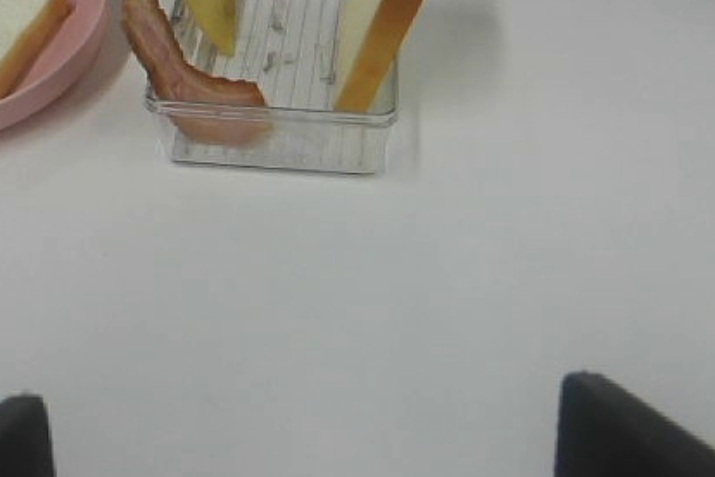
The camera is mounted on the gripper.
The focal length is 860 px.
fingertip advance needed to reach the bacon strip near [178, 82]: 35 cm
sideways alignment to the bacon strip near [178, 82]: 5 cm to the left
